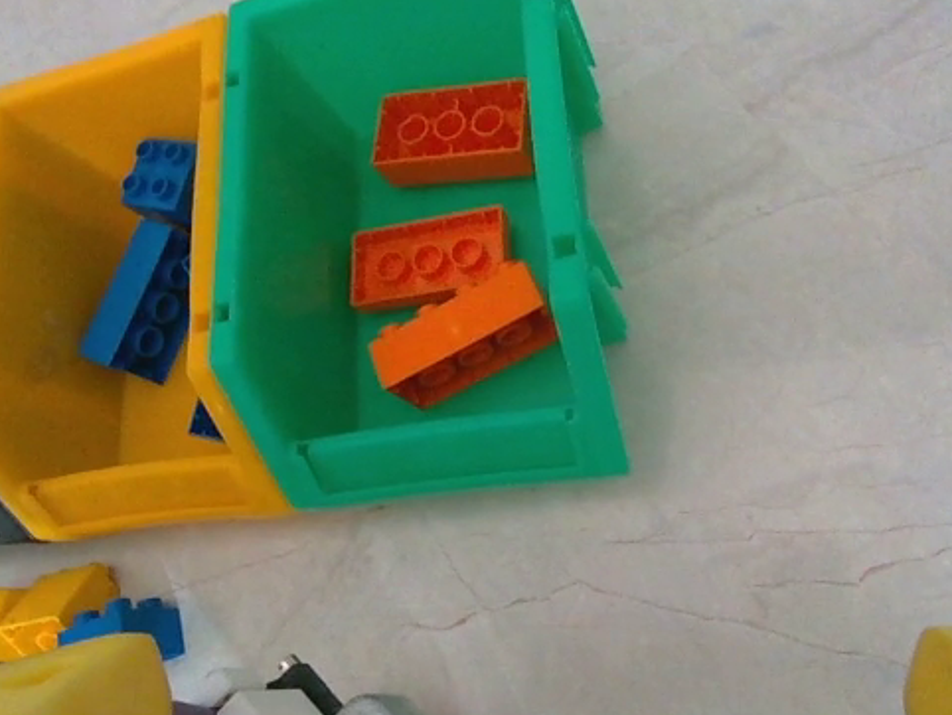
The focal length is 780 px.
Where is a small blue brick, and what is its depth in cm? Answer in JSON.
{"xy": [133, 336], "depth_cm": 32.5}
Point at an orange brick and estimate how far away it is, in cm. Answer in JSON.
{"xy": [415, 263], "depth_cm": 30.6}
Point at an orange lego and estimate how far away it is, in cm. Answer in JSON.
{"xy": [441, 135], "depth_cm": 30.9}
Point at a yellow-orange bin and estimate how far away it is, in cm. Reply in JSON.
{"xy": [81, 445], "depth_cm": 32.5}
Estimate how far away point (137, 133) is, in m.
0.330
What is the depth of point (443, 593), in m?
0.283
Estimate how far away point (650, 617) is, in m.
0.257
